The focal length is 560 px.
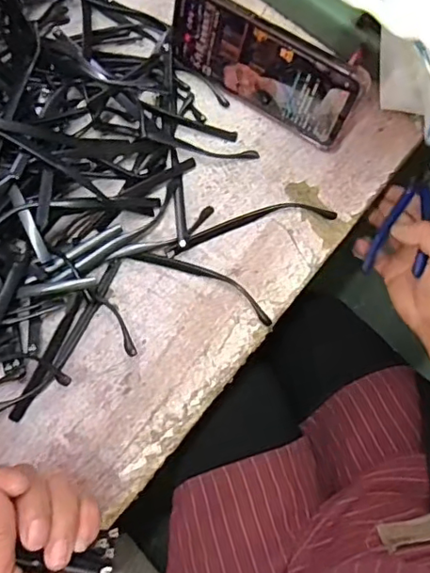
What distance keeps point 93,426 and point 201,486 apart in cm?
12.5

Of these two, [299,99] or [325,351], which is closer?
[299,99]

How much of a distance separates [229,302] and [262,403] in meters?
0.14

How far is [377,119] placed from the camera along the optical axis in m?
0.46

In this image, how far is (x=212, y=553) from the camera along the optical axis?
47.4 cm

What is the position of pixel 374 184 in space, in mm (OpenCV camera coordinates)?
(131, -84, 451)

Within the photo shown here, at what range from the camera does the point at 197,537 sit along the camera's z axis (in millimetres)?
482

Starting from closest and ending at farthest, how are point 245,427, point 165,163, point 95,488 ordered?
point 95,488 < point 165,163 < point 245,427

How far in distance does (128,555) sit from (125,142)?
0.67m

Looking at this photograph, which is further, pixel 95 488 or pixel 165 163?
pixel 165 163

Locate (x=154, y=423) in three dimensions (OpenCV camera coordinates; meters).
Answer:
(-0.043, 0.096, 0.413)

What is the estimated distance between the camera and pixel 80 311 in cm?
42.9

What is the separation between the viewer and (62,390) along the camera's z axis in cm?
42.0

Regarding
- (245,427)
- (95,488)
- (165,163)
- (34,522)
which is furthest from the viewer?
(245,427)

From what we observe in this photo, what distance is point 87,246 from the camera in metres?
0.44

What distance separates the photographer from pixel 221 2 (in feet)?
1.32

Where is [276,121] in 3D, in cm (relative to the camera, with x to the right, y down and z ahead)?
(5.2, -14.1, 46.4)

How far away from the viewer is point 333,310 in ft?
1.92

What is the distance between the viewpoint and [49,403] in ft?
1.38

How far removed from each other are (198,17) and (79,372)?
28.7cm

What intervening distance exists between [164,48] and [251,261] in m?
0.20

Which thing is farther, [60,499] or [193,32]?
[193,32]

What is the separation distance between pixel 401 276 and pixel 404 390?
0.408ft
